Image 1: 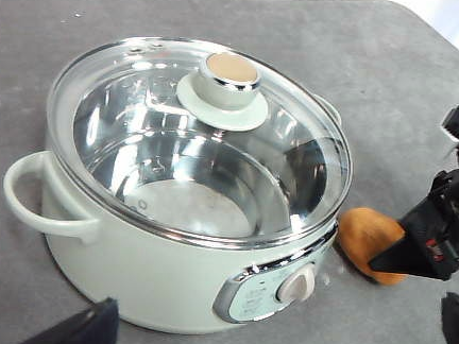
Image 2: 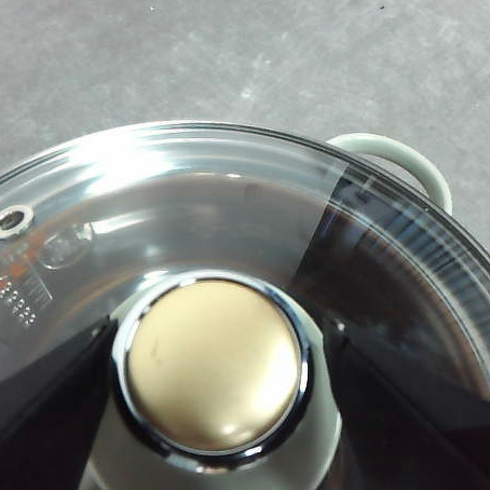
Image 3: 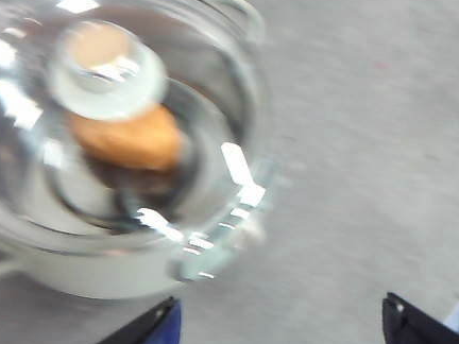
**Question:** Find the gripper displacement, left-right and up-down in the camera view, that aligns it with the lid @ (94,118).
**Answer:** left: 12 cm; up: 2 cm

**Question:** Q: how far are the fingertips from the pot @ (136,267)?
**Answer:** about 23 cm

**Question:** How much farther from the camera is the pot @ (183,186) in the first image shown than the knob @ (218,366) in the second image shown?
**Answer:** 39 cm

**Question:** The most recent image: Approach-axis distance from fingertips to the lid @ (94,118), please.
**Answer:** about 21 cm

